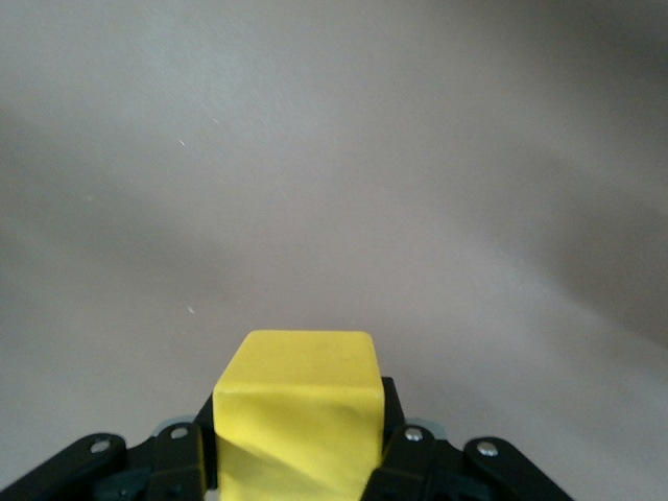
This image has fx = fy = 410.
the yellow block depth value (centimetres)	11.2
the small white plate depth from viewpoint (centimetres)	no small white plate in view
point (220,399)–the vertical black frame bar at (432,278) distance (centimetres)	not in view
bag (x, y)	can't see any bag
